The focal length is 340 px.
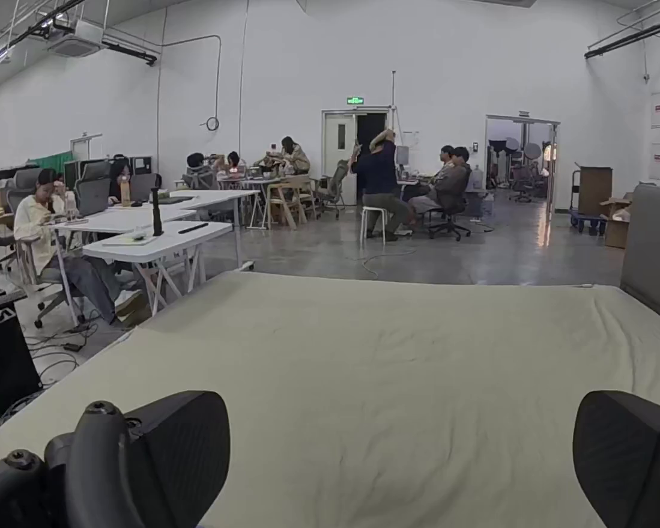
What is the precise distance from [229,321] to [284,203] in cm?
396.0

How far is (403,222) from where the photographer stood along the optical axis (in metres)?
4.388

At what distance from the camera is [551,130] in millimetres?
5678

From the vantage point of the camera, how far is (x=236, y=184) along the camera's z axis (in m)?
5.166

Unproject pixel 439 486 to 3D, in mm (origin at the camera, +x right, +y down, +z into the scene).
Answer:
(176, 408, 517)

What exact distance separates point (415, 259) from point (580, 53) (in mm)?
6259

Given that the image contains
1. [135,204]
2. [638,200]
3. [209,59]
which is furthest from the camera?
[209,59]

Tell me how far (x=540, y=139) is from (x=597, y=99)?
5.514 feet

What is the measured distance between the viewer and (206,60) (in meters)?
6.830

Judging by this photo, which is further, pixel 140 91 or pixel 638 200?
pixel 140 91

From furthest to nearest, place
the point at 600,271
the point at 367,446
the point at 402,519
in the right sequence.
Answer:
the point at 600,271 > the point at 367,446 > the point at 402,519

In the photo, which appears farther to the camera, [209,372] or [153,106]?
[153,106]

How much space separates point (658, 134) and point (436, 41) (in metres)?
5.383

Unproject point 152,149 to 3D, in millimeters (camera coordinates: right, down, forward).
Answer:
(-4622, -2719, 7752)

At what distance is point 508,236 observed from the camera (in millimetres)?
4498

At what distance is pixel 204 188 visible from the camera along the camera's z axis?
4.669 m

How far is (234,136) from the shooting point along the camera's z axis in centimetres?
720.6

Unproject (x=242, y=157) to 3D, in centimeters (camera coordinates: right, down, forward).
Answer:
(-200.3, -230.7, 730.4)

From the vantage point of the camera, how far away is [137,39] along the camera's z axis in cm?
692.3

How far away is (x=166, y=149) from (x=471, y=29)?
750.8 centimetres

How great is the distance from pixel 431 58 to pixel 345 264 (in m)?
5.045

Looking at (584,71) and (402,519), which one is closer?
(402,519)

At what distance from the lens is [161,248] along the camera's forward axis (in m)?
1.204
